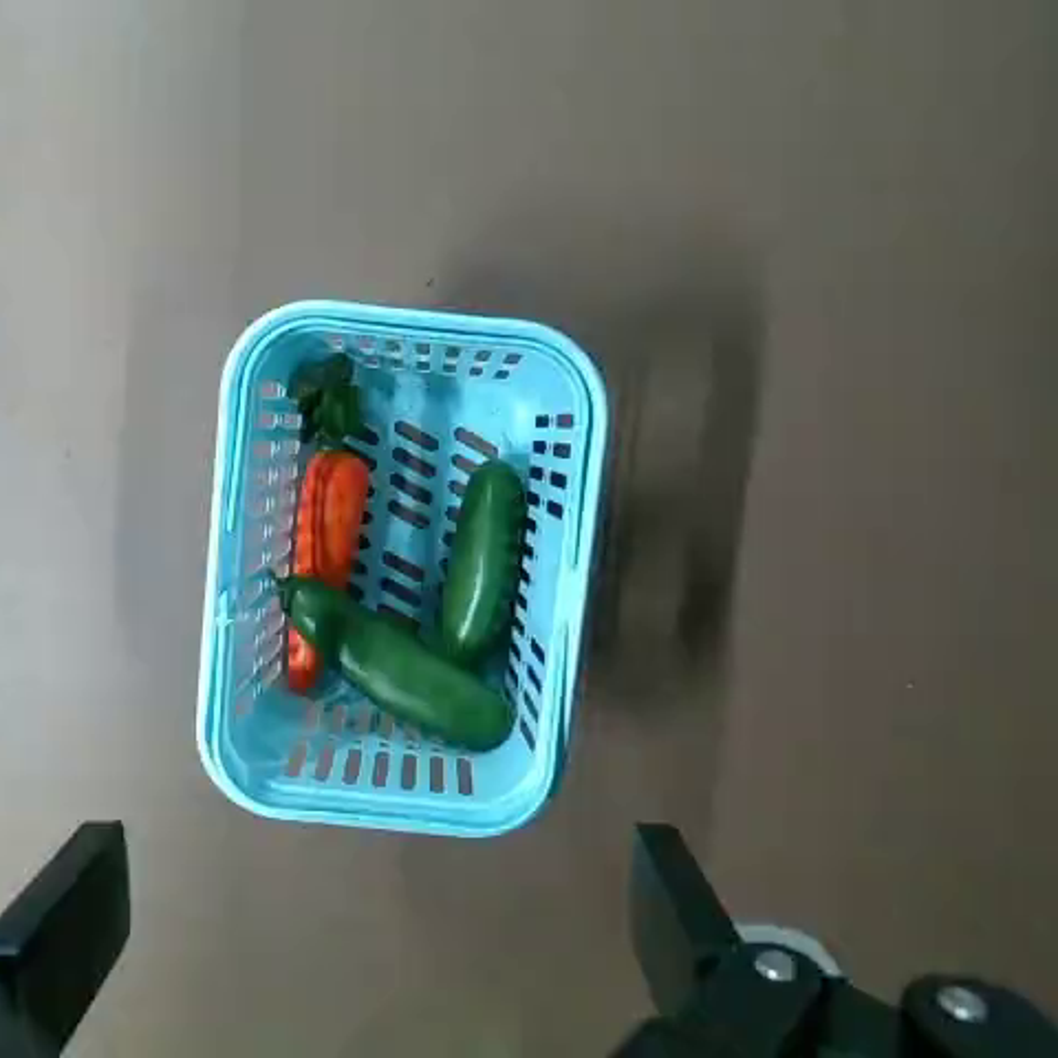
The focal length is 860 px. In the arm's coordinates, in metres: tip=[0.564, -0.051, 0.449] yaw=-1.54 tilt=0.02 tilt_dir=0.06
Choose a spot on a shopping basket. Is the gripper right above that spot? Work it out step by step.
Shopping basket: pixel (386, 565)
Going straight down, the gripper lands at: (423, 549)
Gap right in the image ≈ -0.025 m
Gap up in the image ≈ -0.011 m
Image right, in the arm's axes = (cos(yaw), sin(yaw)) = (cos(-1.54), sin(-1.54)) = (0.031, -1.000)
Image up, in the arm's axes = (-sin(yaw), cos(yaw)) = (1.000, 0.031)
Move = gap right × image right + gap up × image up = -0.025 × (0.031, -1.000) + (-0.011) × (1.000, 0.031) = (-0.012, 0.025) m
Target = tip + move = (0.564, -0.051) + (-0.012, 0.025) = (0.552, -0.026) m
Distance to move = √((-0.012)² + 0.025²) = 0.028 m
Lined up (within 0.02 m)? 0.028 ≥ 0.02, so no
